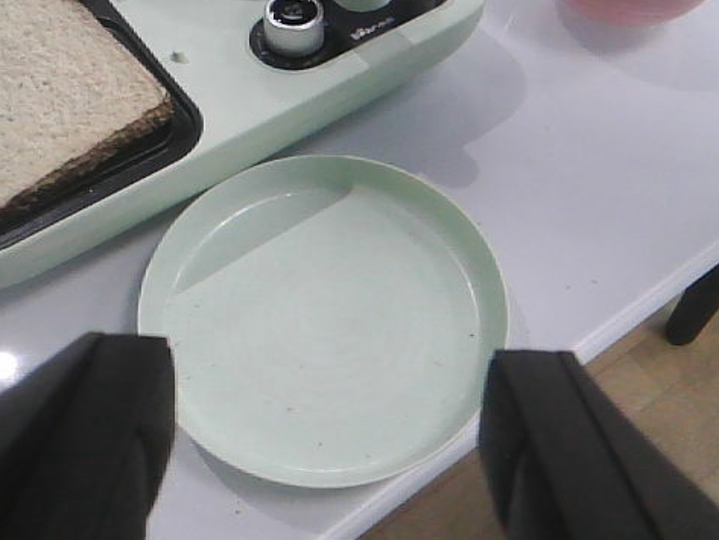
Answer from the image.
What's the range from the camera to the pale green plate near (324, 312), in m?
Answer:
0.389
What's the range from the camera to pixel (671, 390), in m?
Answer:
1.285
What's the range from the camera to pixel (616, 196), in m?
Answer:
0.443
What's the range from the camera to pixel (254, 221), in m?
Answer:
0.412
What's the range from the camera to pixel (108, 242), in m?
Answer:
0.408
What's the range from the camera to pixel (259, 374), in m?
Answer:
0.369
